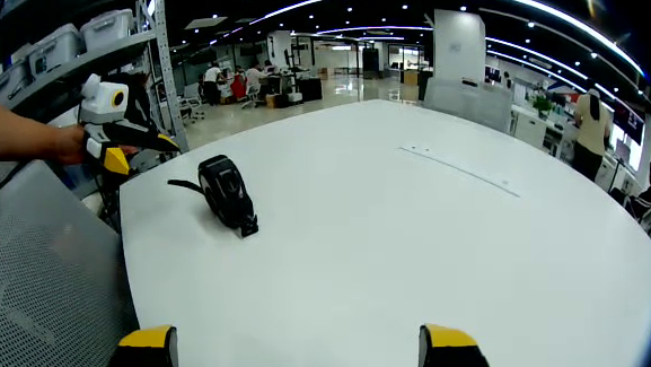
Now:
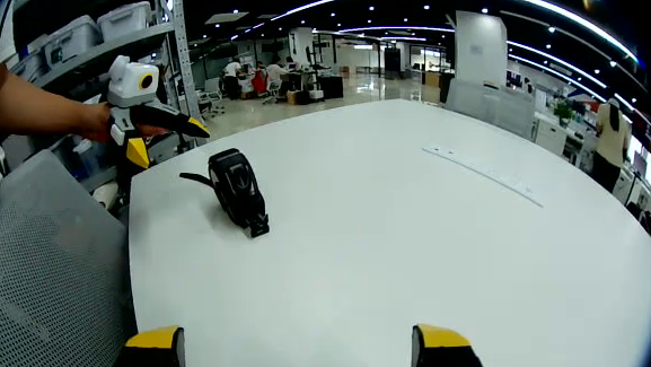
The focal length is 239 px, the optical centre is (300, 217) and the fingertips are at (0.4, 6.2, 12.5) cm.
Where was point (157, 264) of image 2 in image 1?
[151, 269]
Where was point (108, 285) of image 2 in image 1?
[106, 290]
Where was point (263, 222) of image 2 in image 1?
[253, 223]
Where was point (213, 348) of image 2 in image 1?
[208, 349]
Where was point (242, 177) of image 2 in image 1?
[231, 182]
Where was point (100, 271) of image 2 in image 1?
[98, 277]
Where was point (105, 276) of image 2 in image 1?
[102, 281]
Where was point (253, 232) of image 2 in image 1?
[243, 232]
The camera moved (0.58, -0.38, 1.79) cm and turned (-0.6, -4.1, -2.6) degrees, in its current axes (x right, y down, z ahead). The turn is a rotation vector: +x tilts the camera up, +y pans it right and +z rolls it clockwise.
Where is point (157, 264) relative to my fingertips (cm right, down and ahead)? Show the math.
Match in image 1: (151, 269)
Lens distortion: too large to triangulate
Estimated depth ≈ 24.8 cm
Right of the camera ≈ -17.4 cm
Down from the camera ≈ 5.7 cm
From the fingertips = (right, down, depth) − fingertips = (-17.4, 5.7, 24.8) − (0.4, 6.2, 12.5) = (-17.8, -0.5, 12.3) cm
If I closed now, would that point be between the fingertips? no
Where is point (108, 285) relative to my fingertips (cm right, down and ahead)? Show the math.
Match in image 1: (106, 290)
Lens distortion: too large to triangulate
Estimated depth ≈ 20.9 cm
Right of the camera ≈ -23.0 cm
Down from the camera ≈ 8.1 cm
From the fingertips = (right, down, depth) − fingertips = (-23.0, 8.1, 20.9) − (0.4, 6.2, 12.5) = (-23.4, 1.9, 8.4) cm
If I closed now, would that point be between the fingertips? no
